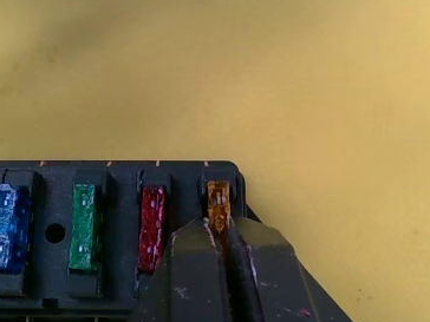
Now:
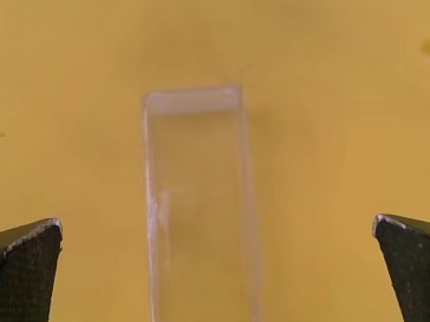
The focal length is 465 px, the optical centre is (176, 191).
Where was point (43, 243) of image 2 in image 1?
on the gripper
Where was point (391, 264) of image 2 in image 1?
on the gripper
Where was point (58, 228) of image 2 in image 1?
on the gripper
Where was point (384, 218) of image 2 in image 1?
on the gripper
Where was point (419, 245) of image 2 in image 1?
on the gripper
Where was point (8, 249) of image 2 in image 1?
on the gripper
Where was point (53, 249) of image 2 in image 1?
on the gripper
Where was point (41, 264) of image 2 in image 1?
on the gripper
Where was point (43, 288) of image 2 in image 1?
on the gripper
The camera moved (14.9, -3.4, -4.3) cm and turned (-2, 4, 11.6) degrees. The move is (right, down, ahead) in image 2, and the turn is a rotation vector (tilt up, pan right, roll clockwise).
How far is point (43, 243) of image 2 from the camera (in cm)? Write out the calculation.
Same point in image 1: it moves with the camera, so can't triangulate
Depth by eye ≈ 9.3 cm
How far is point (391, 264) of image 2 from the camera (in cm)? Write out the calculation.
Same point in image 1: it moves with the camera, so can't triangulate
Depth by eye ≈ 9.7 cm
